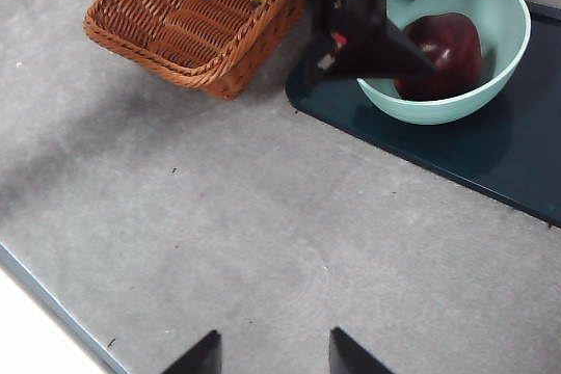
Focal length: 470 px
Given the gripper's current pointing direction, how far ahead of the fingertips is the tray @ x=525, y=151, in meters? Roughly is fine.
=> 0.22 meters
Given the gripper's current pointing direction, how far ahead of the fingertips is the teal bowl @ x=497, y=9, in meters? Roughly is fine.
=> 0.26 meters
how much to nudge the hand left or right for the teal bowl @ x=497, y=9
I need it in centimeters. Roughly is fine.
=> 16 centimeters right
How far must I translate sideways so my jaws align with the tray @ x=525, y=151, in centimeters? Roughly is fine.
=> 18 centimeters right
